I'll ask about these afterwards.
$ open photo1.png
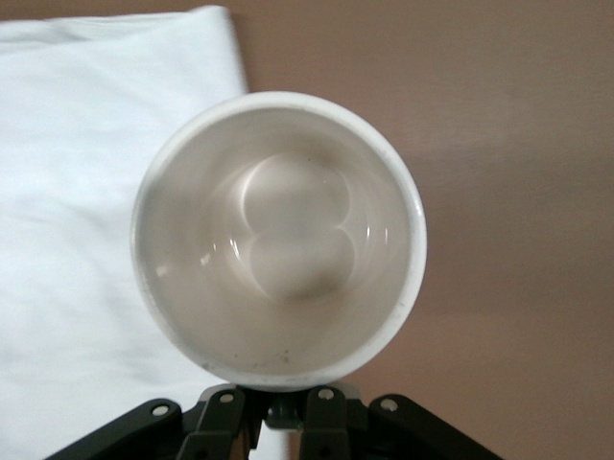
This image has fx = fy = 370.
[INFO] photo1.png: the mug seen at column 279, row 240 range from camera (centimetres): 20.4
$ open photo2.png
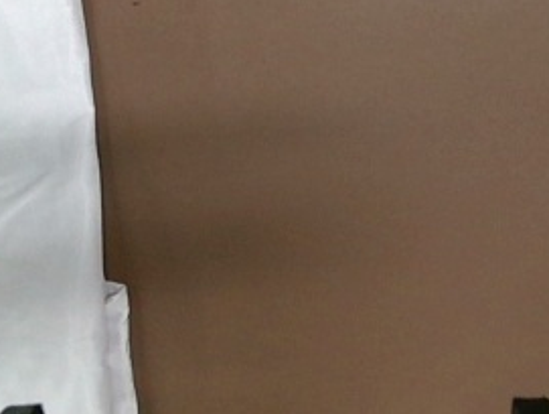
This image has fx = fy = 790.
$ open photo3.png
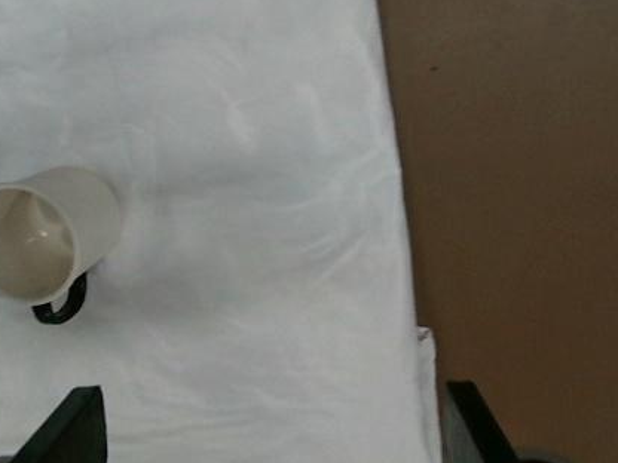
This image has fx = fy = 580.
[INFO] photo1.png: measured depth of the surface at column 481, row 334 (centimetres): 29.7
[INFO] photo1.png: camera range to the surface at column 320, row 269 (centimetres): 20.4
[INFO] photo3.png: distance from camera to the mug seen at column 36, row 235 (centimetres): 50.0
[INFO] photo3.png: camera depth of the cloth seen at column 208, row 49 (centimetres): 46.7
